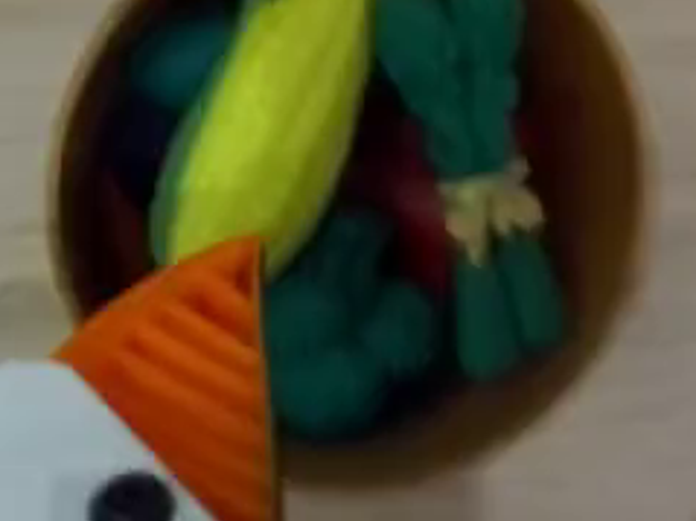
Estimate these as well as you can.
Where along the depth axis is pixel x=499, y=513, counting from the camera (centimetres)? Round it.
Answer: 36 cm
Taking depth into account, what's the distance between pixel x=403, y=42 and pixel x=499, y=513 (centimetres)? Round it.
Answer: 18 cm
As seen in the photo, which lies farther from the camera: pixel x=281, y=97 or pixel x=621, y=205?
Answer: pixel x=621, y=205
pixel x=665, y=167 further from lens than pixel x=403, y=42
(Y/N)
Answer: Y
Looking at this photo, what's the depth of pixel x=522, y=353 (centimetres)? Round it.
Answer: 28 cm
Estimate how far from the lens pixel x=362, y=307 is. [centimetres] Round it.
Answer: 25 cm
